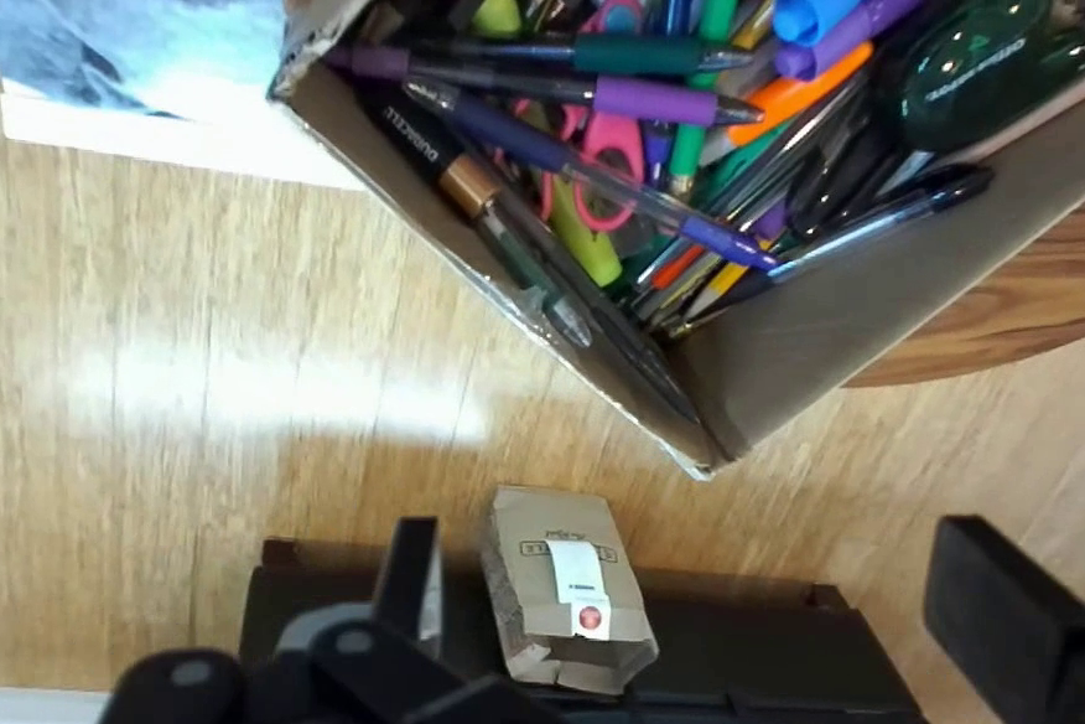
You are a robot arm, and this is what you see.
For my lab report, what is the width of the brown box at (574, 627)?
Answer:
0.8 ft.
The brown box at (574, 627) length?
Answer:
1.2 ft.
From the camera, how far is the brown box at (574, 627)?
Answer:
4.7 ft.
